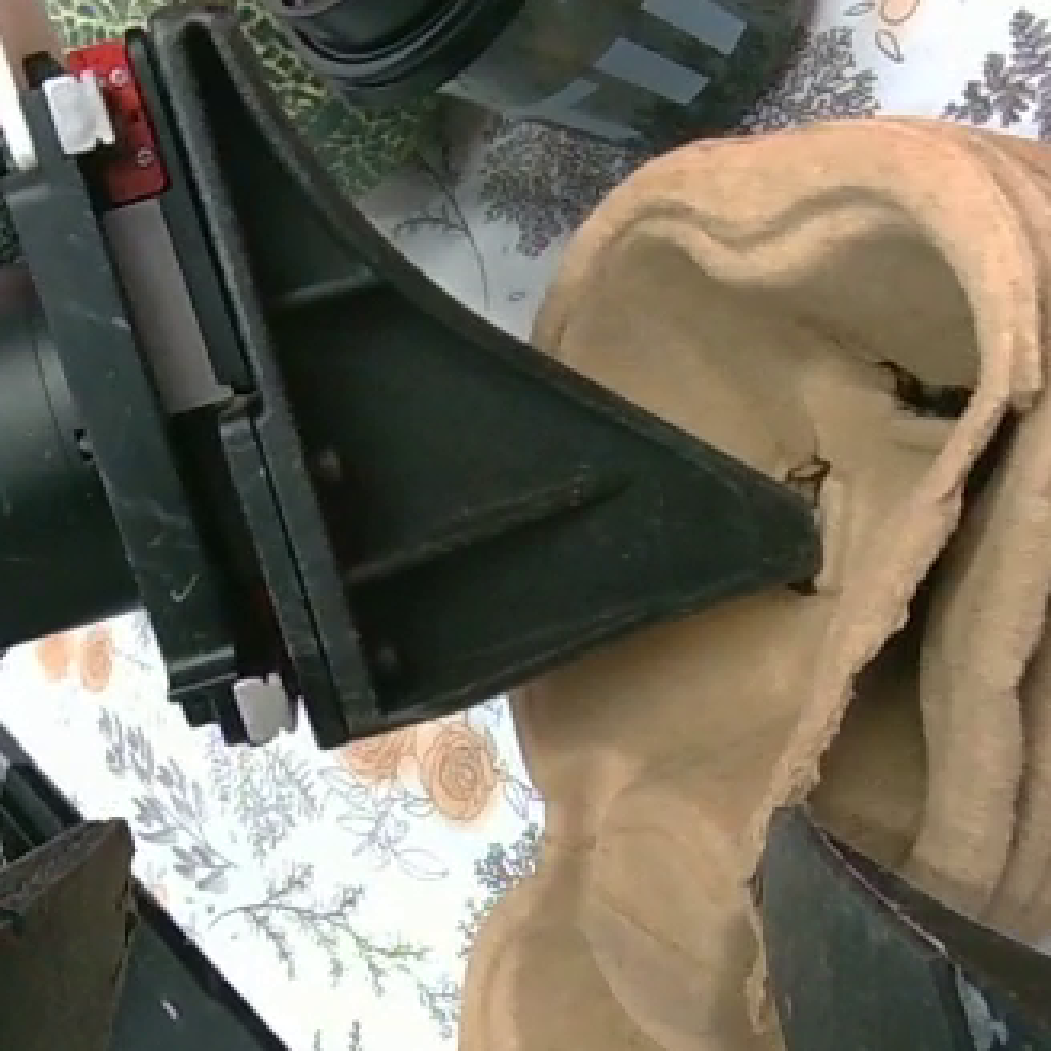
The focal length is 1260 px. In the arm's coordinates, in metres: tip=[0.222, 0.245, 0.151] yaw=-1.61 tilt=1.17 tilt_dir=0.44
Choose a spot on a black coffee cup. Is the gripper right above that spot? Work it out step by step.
Black coffee cup: at (629, 24)
Going straight down, the gripper lands at: (679, 840)
Gap right in the picture: about -0.034 m
Gap up in the picture: about 0.152 m
Picture right, in the arm's axes = (cos(yaw), sin(yaw)) = (cos(-1.61), sin(-1.61)) = (-0.039, -0.999)
Picture up, in the arm's axes = (-sin(yaw), cos(yaw)) = (0.999, -0.039)
Move = gap right * picture right + gap up * picture up = -0.034 * (-0.039, -0.999) + 0.152 * (0.999, -0.039) = (0.153, 0.028) m
Goal = tip + move = (0.222, 0.245) + (0.153, 0.028) = (0.375, 0.273) m
Distance to move = sqrt(0.153^2 + 0.028^2) = 0.156 m
Lined up (within 0.02 m)? 0.156 >= 0.02, so no
